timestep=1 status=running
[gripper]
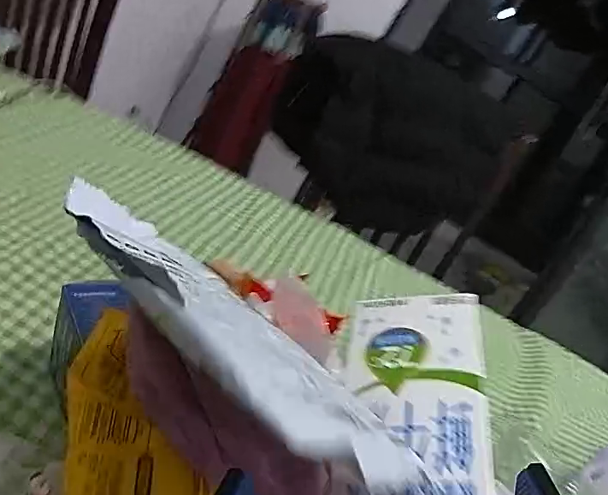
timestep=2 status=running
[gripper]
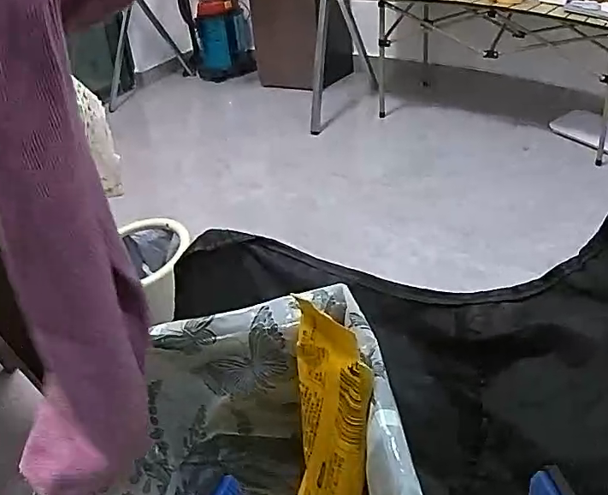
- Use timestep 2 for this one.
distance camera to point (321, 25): 1.78 meters
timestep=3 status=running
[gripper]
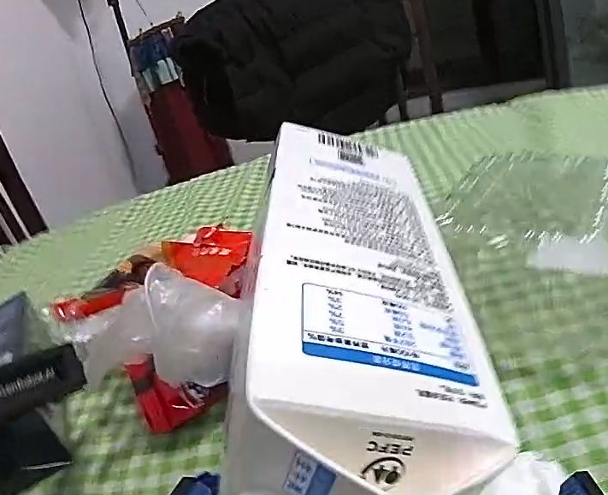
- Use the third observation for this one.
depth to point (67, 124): 1.57 meters
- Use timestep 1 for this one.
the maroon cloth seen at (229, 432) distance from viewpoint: 0.16 meters
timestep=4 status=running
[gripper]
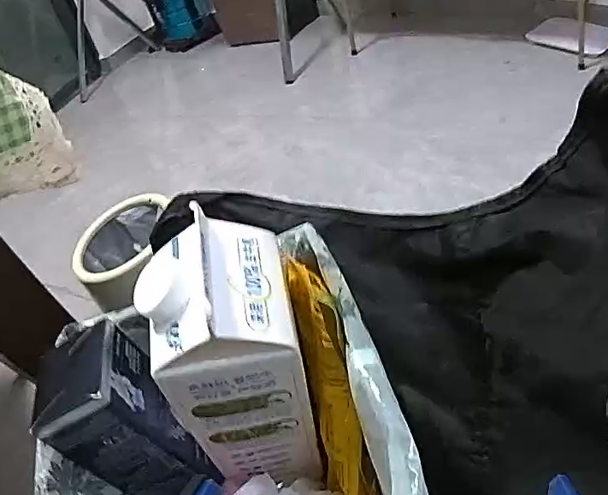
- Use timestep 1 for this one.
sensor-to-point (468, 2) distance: 3.19 meters
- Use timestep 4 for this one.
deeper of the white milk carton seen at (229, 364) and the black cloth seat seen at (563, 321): the black cloth seat
